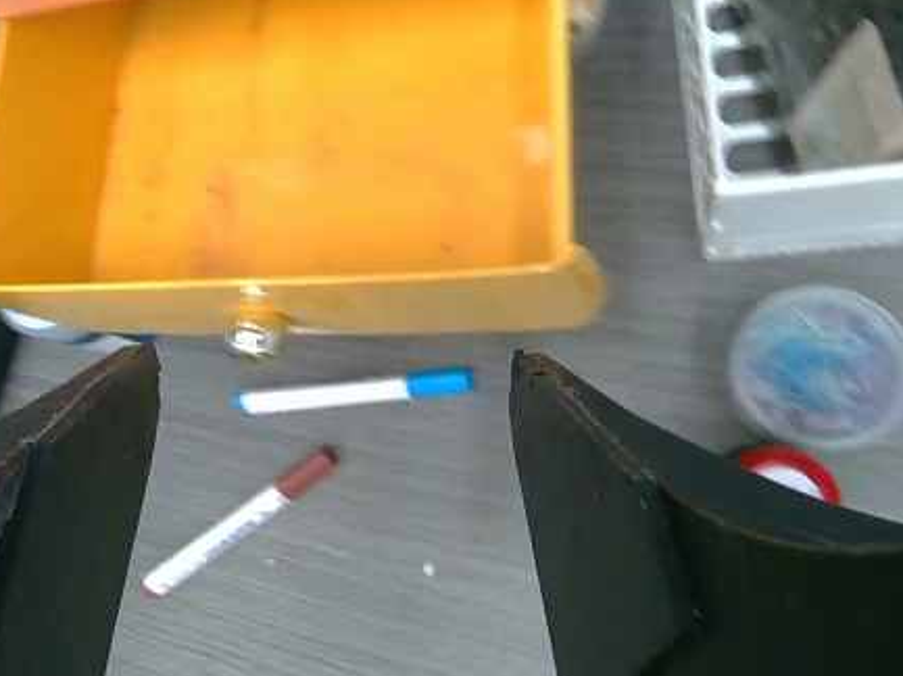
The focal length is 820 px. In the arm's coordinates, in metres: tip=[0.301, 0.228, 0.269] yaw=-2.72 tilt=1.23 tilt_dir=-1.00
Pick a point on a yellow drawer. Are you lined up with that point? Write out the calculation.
Yellow drawer: pixel (328, 140)
Going straight down, the gripper lands at: (545, 477)
Gap right in the picture ≈ -0.061 m
Gap up in the picture ≈ 0.127 m
Picture right, in the arm's axes = (cos(yaw), sin(yaw)) = (cos(-2.72), sin(-2.72)) = (-0.912, -0.409)
Picture up, in the arm's axes = (-sin(yaw), cos(yaw)) = (0.409, -0.912)
Move = gap right · picture right + gap up · picture up = -0.061 · (-0.912, -0.409) + 0.127 · (0.409, -0.912) = (0.108, -0.091) m
Target = tip + move = (0.301, 0.228) + (0.108, -0.091) = (0.409, 0.137) m
Length of the move = √(0.108² + (-0.091)²) = 0.141 m
Lined up (within 0.02 m)? 0.141 ≥ 0.02, so no
